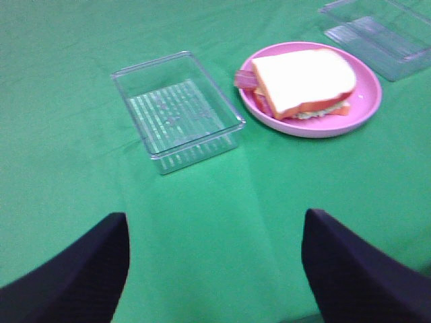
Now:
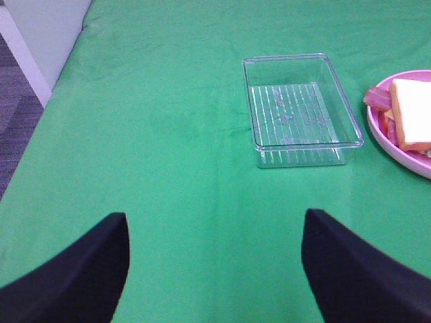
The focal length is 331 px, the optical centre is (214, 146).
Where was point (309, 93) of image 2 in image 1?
[187, 90]
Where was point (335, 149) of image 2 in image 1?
[225, 135]
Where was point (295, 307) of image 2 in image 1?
[232, 292]
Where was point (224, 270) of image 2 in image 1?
[157, 287]
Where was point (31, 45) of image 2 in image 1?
out of view
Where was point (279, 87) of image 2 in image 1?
[157, 91]
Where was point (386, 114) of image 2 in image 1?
[256, 91]
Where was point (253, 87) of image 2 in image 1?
[133, 98]
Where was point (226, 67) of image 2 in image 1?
[99, 85]
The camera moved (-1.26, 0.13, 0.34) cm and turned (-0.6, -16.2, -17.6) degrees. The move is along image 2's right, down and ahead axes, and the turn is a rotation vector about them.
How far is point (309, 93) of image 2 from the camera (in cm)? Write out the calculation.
Same point in image 1: (187, 90)
Lens distortion: small
Corrected for the turn = (187, 90) rotated by (0.6, 16.2, 17.6) degrees = (300, 94)
Shift in x = 300 - 309 = -9 px, too small to triangulate
Depth ≈ 53.6 cm
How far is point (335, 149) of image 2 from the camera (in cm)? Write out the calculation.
Same point in image 1: (225, 135)
Lens distortion: small
Corrected for the turn = (225, 135) rotated by (0.6, 16.2, 17.6) degrees = (324, 150)
Shift in x = 324 - 335 = -11 px
Pixels from centre = 324 - 214 = 110 px
Depth = (focal length * move right - pixels from centre * move ahead) / shift = (331 * (-1.26) - 110 * 0.34) / (-11) = (-417.06 - 37.4) / (-11) = -454.46 / (-11) = 41.3 cm
